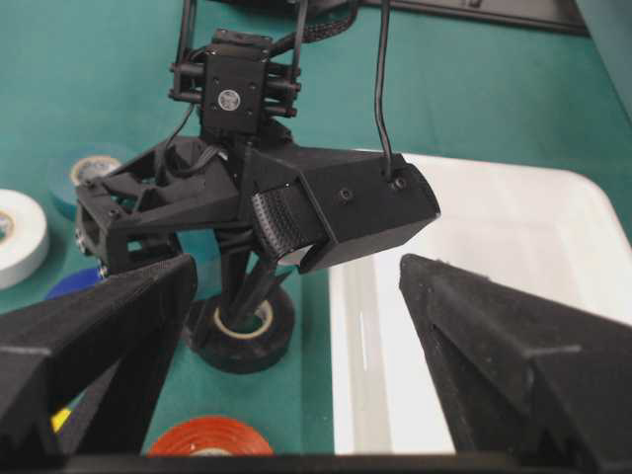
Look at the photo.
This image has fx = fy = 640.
Estimate the distance between the camera and pixel (576, 166). Reply in plain English.
It's about 22.7 inches away.
Estimate the distance between the camera and pixel (376, 319). Reply in plain English.
It's about 16.9 inches away.
Estimate the distance between the camera and pixel (32, 250). Reply in plain English.
It's about 15.9 inches away.
Estimate the distance between the camera and pixel (231, 52). Reply in plain English.
It's about 11.0 inches away.
Estimate the distance between the camera and pixel (415, 407). Reply in plain English.
It's about 15.4 inches away.
